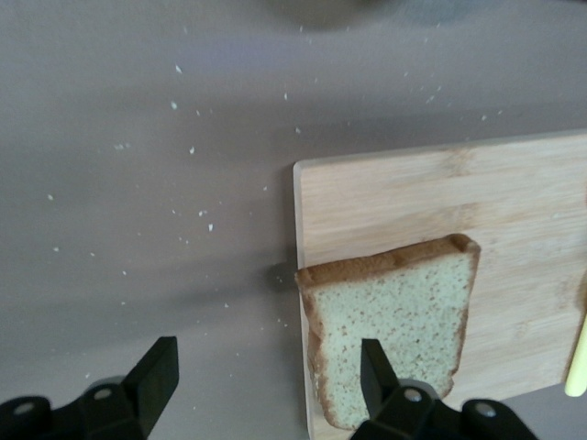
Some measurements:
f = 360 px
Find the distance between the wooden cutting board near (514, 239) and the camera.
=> I'd estimate 9.6 inches.
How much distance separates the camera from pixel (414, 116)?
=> Pixel (414, 116) sits about 8.1 inches away.
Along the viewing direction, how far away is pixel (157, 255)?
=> It's about 8.0 inches away.
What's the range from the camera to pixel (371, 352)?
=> The camera is 5.4 inches from pixel (371, 352).
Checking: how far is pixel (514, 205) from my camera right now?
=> 9.1 inches from the camera.
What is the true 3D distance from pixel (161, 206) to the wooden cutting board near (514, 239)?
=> roughly 9.0 inches
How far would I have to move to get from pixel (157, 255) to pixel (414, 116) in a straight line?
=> I'd say 6.6 inches.
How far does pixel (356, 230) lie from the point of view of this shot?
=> Estimated at 8.3 inches.
